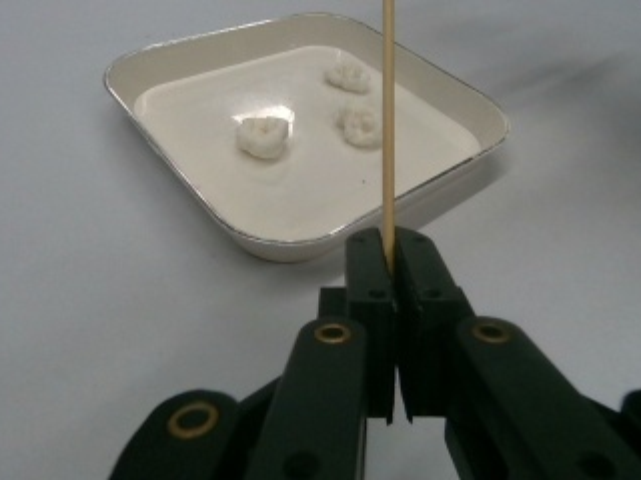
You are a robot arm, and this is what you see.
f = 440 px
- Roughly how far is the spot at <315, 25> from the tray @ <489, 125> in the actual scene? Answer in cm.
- 12.6 cm.
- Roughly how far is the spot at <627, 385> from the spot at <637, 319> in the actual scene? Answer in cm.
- 3.0 cm.
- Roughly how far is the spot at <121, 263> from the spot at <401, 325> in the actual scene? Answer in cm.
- 11.5 cm.
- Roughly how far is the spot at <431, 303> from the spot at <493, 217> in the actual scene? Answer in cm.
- 13.0 cm.
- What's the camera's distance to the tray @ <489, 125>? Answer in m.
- 0.210 m.
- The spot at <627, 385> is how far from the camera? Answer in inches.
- 5.4 in.
